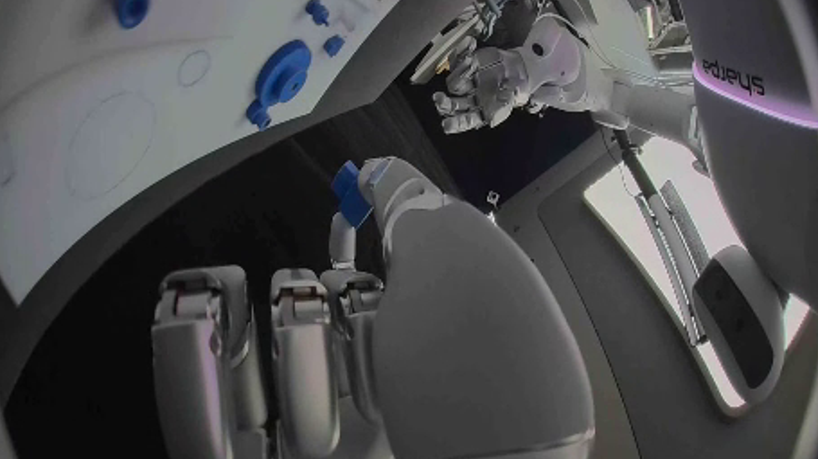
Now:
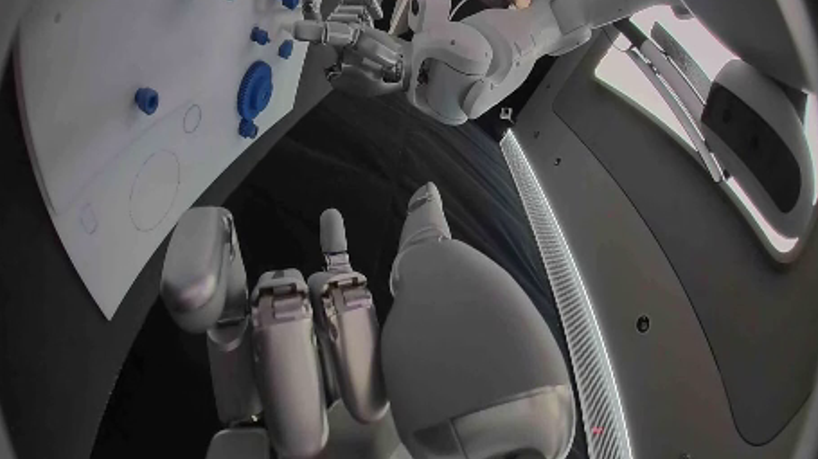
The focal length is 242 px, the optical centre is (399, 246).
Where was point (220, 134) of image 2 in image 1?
[223, 106]
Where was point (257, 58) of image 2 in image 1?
[302, 37]
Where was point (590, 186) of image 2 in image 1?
[557, 297]
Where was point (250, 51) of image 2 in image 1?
[299, 23]
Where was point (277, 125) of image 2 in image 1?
[288, 123]
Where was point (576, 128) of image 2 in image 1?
[555, 238]
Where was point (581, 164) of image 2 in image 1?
[553, 273]
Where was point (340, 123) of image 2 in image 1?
[340, 143]
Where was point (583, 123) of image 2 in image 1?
[563, 235]
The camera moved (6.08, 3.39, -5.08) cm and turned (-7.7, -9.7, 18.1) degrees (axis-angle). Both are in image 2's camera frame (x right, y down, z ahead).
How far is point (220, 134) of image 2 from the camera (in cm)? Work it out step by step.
Same point in image 1: (223, 106)
Lens distortion: too large to triangulate
Depth: about 21.6 cm
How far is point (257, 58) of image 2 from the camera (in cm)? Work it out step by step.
Same point in image 1: (302, 37)
Lens distortion: too large to triangulate
Depth: about 22.2 cm
